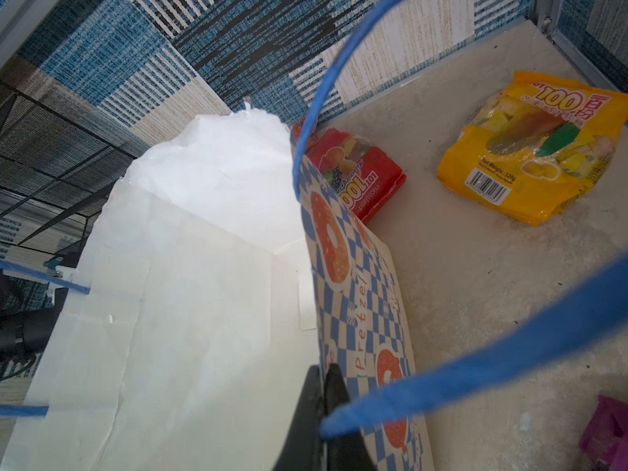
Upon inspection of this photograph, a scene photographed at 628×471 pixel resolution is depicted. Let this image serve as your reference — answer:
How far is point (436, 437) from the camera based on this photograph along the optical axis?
0.281 meters

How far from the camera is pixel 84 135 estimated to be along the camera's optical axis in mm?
581

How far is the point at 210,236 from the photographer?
0.954 ft

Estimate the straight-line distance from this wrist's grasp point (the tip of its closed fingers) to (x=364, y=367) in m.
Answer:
0.047

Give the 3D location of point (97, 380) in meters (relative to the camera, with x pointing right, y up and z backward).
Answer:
(-0.172, -0.109, -0.219)

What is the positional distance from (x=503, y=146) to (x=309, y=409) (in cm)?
35.1

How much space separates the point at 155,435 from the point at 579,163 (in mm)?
477

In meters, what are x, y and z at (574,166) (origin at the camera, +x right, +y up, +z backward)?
(0.280, 0.070, -0.274)

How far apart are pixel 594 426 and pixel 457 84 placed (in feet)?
1.454

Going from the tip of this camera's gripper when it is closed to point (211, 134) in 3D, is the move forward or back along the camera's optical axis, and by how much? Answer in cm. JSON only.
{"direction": "forward", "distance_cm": 10.3}

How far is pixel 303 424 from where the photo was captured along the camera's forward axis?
0.068 metres

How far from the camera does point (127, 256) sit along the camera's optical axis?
25.4cm

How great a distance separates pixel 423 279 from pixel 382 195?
125 millimetres

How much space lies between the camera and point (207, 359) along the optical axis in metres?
0.272

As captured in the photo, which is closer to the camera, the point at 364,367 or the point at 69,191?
the point at 364,367

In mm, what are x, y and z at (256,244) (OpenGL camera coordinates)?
(-70, -10, -329)

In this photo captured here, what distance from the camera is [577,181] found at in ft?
0.884

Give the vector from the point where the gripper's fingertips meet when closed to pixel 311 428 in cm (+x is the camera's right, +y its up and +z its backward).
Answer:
(-0.3, 0.4, 2.8)

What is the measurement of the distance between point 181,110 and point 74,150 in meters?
0.275

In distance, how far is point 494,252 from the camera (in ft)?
1.040

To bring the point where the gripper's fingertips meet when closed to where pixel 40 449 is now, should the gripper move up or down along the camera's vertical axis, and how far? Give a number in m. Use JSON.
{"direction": "down", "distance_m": 0.083}

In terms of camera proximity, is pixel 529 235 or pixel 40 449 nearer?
pixel 40 449

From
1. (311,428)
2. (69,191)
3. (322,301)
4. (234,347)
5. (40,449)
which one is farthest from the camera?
(69,191)

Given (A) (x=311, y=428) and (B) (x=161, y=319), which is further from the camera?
(B) (x=161, y=319)

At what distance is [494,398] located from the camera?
26.9 cm

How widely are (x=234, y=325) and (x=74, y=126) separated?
1.881ft

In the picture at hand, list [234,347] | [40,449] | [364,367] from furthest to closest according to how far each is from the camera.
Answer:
[234,347]
[40,449]
[364,367]
